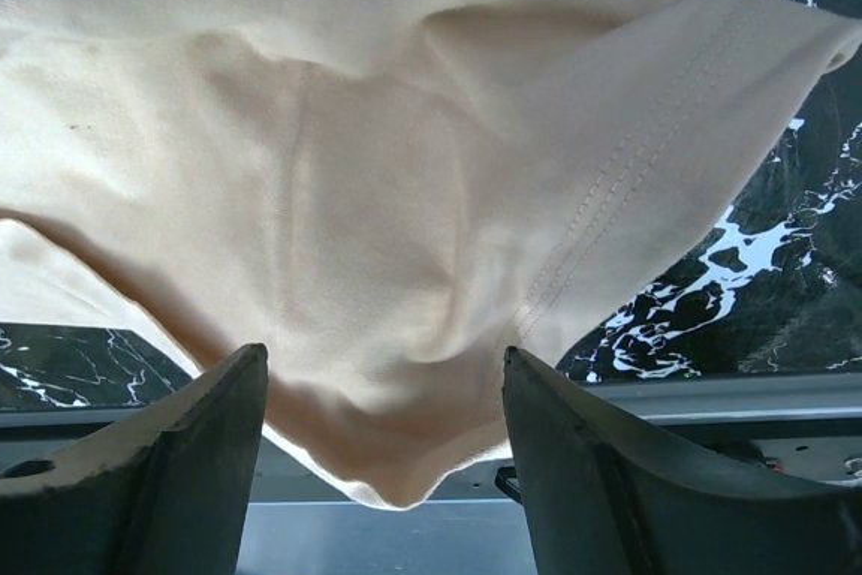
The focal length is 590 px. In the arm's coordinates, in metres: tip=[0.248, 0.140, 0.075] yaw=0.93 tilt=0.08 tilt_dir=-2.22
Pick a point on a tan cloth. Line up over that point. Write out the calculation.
Tan cloth: pixel (388, 163)
Where the gripper would land: (386, 308)
Offset right in the picture ≈ -0.002 m
Offset up in the picture ≈ 0.031 m
Picture right, in the arm's axes = (cos(yaw), sin(yaw)) = (cos(0.93), sin(0.93)) = (0.598, 0.802)
Picture up, in the arm's axes = (-sin(yaw), cos(yaw)) = (-0.802, 0.598)
Move = offset right × picture right + offset up × picture up = -0.002 × (0.598, 0.802) + 0.031 × (-0.802, 0.598) = (-0.026, 0.017) m
Target = tip + move = (0.248, 0.140) + (-0.026, 0.017) = (0.222, 0.157) m
Distance to move = √((-0.026)² + 0.017²) = 0.031 m
Lined up already (within 0.02 m)? 0.031 ≥ 0.02, so no
